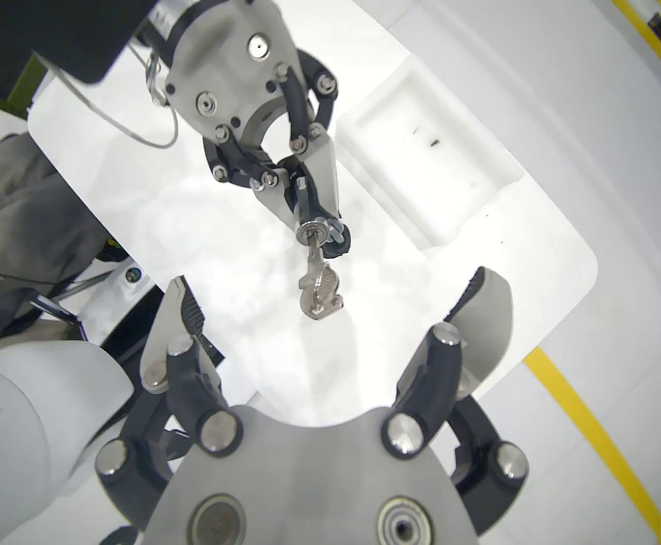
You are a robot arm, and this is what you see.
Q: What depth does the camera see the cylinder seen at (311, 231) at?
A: 6.0 inches.
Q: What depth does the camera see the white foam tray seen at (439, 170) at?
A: 15.8 inches.
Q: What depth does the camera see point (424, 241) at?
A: 16.6 inches.
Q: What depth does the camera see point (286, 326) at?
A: 17.1 inches.
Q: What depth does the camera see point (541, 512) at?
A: 42.6 inches.
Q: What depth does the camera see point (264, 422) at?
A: 2.4 inches.
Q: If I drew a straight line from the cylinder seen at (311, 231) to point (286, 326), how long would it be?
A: 12.4 inches.
